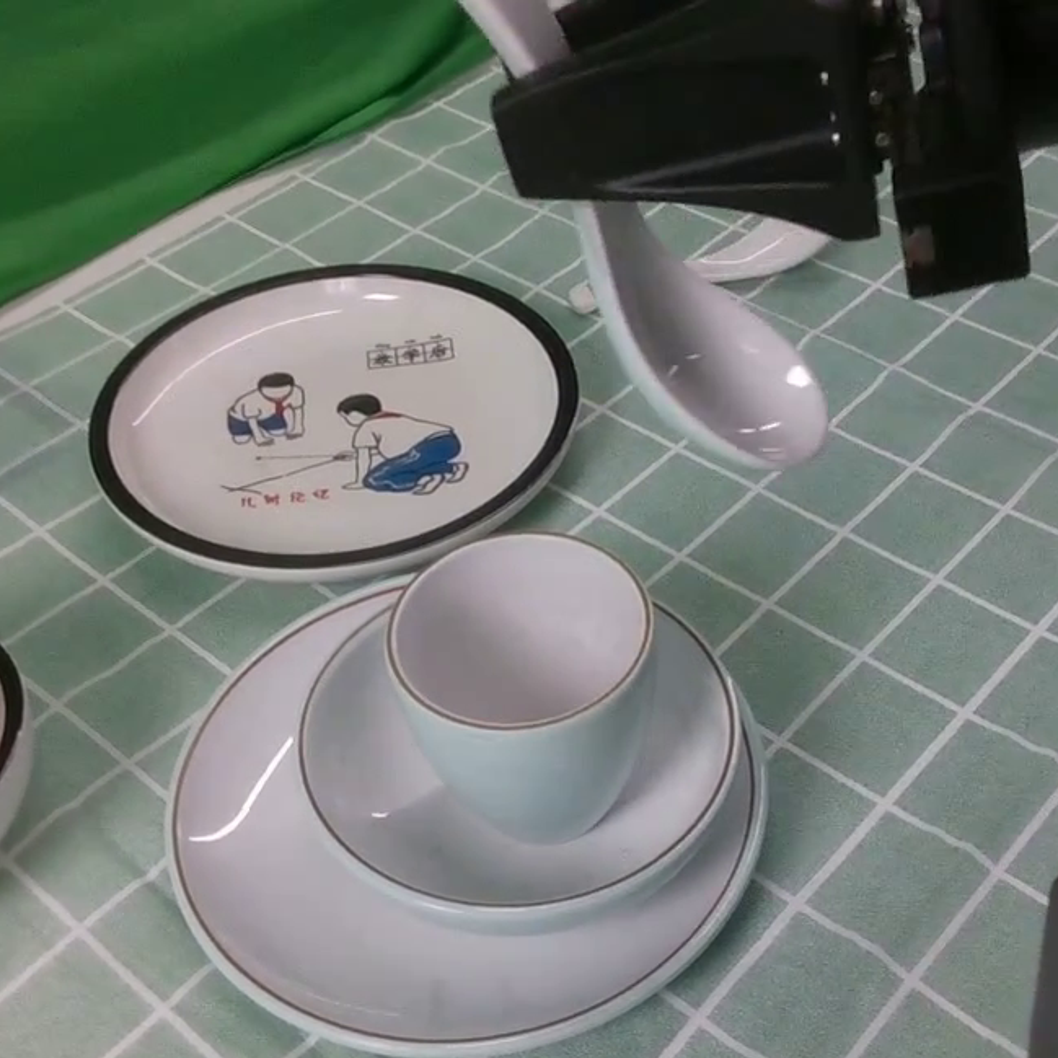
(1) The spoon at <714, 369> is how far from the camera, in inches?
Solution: Looks like 13.0in.
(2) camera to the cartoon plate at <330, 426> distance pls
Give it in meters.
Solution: I'd say 0.593m.
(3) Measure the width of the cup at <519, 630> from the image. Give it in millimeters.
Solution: Something like 67mm.
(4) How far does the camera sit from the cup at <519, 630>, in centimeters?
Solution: 41.9cm from the camera.
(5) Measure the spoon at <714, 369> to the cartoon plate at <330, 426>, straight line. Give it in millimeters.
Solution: That's roughly 294mm.
